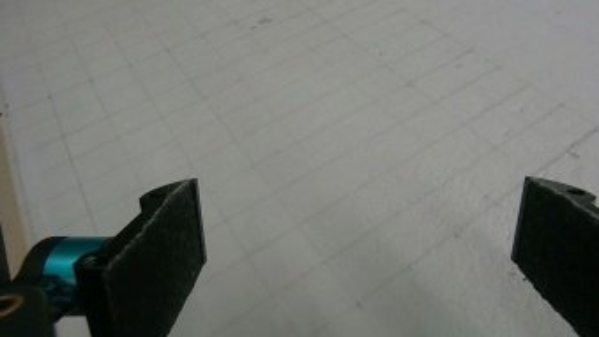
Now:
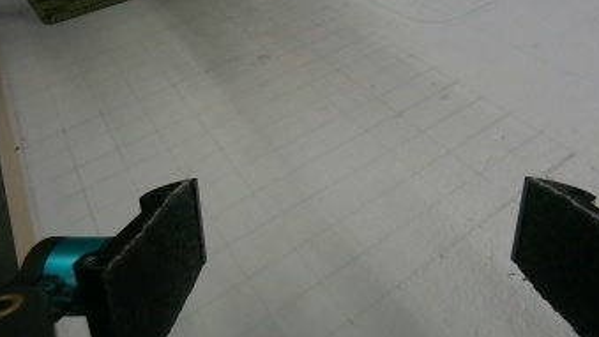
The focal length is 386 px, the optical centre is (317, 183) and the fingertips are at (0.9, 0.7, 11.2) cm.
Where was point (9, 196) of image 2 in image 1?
out of view
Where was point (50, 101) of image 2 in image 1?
[35, 64]
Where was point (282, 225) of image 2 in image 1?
[284, 200]
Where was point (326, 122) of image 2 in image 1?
[331, 91]
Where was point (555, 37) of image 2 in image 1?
[578, 4]
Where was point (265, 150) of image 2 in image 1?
[267, 120]
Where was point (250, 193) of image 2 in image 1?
[249, 165]
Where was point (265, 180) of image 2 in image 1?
[266, 152]
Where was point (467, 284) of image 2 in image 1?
[483, 266]
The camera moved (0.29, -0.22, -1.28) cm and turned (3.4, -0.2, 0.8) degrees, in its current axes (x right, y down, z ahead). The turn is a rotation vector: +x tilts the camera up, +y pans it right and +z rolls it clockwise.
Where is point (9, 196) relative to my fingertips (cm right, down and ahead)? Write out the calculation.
Same point in image 1: out of view, so can't triangulate
Depth by eye ≈ 20.3 cm
Right of the camera ≈ -16.4 cm
Down from the camera ≈ 0.7 cm
Offset = (right, down, depth) - fingertips = (-16.4, 0.7, 20.3) - (0.9, 0.7, 11.2) = (-17.3, 0.0, 9.1) cm
Between the fingers? no
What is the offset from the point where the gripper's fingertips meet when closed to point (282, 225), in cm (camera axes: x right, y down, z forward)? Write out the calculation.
Same point in image 1: (284, 200)
Lens distortion: small
Corrected for the turn = (284, 200) rotated by (-3.4, 0.2, -0.8) degrees = (286, 223)
Shift in x = 286 - 282 = 4 px, too small to triangulate
Depth by eye ≈ 17.8 cm
Right of the camera = (x - centre x) · depth / focal length = (282 - 317) · 17.8 / 386 = -1.6 cm
Down from the camera = (y - centre y) · depth / focal length = (225 - 183) · 17.8 / 386 = 1.9 cm
Offset = (right, down, depth) - fingertips = (-1.6, 1.9, 17.8) - (0.9, 0.7, 11.2) = (-2.5, 1.2, 6.6) cm
Between the fingers? no
